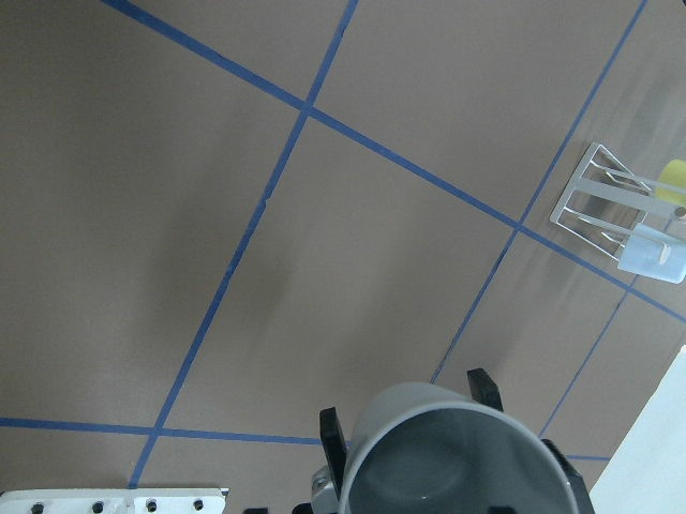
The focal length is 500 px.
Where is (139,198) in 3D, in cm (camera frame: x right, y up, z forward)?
(-18.8, 5.7, 45.9)

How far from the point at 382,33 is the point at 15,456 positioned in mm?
566

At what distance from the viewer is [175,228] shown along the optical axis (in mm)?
486

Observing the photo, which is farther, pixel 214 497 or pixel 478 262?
pixel 478 262

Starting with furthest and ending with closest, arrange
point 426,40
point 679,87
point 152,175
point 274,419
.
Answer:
point 679,87 > point 274,419 > point 426,40 > point 152,175

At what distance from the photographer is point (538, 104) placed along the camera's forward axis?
662mm

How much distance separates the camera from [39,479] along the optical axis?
516mm

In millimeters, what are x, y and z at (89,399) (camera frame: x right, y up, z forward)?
(-261, -144, 511)

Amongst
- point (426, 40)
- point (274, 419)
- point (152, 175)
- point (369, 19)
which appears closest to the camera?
point (152, 175)

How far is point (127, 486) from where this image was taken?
1.888ft

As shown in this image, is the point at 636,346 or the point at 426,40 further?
the point at 636,346

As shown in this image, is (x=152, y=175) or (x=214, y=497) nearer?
(x=152, y=175)

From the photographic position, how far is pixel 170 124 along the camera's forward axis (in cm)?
44.7

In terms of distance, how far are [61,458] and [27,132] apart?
33.7 cm

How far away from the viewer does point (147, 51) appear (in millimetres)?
417

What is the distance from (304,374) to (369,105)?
0.34 m

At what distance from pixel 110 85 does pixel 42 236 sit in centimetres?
14.3

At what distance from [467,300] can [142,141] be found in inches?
19.86

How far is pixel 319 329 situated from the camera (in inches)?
24.67

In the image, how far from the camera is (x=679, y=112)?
0.83 m

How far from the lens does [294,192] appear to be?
1.752 ft

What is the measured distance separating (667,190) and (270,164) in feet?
1.87

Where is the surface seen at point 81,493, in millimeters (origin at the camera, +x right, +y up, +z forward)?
(-288, -257, 546)
